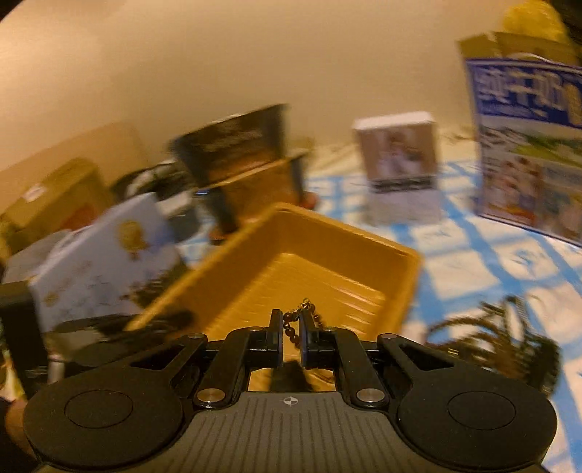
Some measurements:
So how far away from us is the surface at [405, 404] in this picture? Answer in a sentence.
That's 5.1 centimeters.
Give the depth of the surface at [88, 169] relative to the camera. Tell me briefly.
75.7 centimeters from the camera.
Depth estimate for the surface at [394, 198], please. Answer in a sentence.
It's 44.1 centimeters away.
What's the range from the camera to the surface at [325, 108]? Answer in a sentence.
The camera is 109.5 centimeters from the surface at [325, 108].
